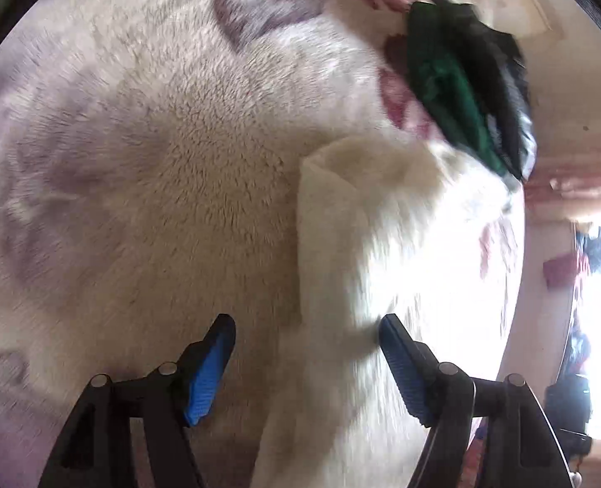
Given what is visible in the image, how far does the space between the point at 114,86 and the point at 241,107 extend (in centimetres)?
7.5

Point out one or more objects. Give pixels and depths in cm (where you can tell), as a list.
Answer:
- pale plush blanket (157, 174): 10.7 cm
- white fluffy garment (369, 237)

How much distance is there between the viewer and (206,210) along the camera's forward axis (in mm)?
119

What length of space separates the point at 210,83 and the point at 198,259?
0.10 m

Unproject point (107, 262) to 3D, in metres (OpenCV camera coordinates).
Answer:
(-0.088, 0.008, 0.095)

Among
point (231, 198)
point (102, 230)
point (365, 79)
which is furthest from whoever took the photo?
point (365, 79)

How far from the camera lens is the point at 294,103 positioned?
143mm

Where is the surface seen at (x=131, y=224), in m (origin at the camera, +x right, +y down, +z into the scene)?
(-0.077, -0.009, 0.101)

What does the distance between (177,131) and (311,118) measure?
8.1 cm

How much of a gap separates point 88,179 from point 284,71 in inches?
5.12

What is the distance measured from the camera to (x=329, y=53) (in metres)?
0.16

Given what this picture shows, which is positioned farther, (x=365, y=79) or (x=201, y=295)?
(x=365, y=79)

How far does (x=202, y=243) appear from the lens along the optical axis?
11.8 centimetres

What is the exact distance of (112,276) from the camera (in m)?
0.10

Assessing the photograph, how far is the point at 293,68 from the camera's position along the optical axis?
144 mm

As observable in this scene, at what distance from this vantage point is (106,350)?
3.55 inches

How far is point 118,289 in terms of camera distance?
9.7cm

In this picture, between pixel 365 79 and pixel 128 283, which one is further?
pixel 365 79
